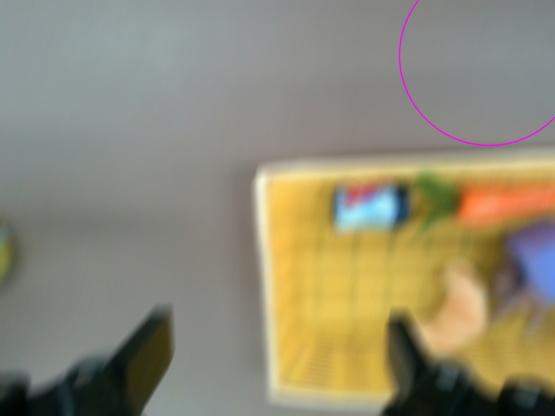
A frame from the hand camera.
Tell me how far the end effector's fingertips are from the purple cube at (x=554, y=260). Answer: 0.351 m
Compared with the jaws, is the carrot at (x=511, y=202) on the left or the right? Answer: right
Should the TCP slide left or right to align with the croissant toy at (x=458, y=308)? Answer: right
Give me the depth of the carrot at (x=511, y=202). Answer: 0.401 m
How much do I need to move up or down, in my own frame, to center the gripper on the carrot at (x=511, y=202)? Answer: 0.016 m up
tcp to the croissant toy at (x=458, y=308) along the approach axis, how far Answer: 0.260 m
